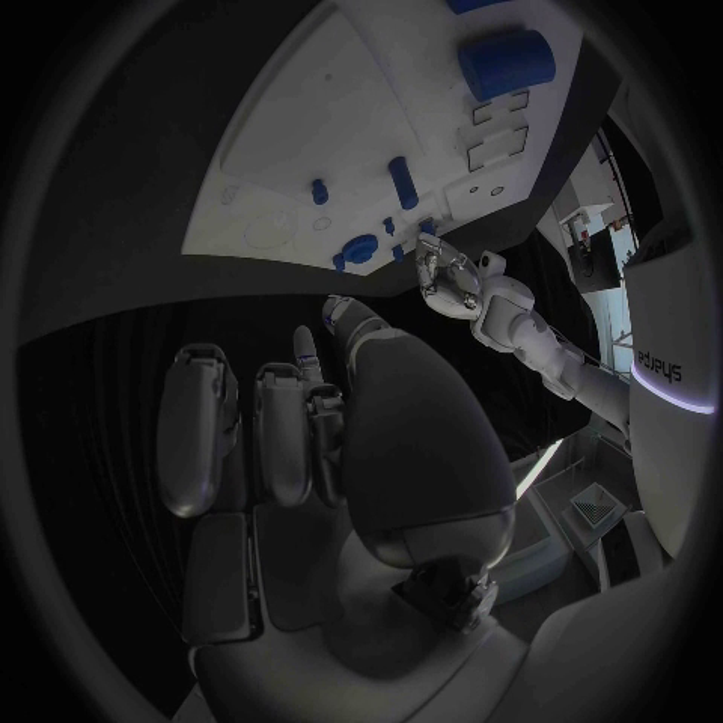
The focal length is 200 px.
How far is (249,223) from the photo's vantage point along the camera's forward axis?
173 millimetres

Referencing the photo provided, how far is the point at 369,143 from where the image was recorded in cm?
12.0

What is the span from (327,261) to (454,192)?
218mm

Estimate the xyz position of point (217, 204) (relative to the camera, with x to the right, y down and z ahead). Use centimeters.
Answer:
(-12.1, -10.9, 13.0)

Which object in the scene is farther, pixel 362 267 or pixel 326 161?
pixel 362 267

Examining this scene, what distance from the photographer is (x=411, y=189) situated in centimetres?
14.3

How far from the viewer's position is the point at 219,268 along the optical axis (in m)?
0.22

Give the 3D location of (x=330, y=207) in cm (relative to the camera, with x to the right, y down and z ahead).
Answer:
(-2.7, -12.4, 18.2)

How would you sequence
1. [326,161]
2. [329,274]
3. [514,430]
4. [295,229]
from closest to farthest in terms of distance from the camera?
[326,161], [295,229], [329,274], [514,430]

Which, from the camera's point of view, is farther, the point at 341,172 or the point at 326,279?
the point at 326,279

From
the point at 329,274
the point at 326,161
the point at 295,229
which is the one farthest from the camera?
the point at 329,274

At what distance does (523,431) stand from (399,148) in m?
1.40

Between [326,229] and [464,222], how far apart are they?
0.27m

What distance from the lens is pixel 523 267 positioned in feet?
3.27

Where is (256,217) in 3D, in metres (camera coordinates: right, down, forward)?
(-0.101, -0.115, 0.170)

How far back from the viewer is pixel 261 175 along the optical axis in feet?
0.37

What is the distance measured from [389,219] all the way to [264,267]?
0.19 metres

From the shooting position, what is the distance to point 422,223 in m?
0.28

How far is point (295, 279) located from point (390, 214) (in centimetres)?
20.0

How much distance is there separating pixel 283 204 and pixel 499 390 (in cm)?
125.3

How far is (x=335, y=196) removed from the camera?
168mm

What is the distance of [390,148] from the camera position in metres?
0.13

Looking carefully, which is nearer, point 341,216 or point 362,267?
point 341,216
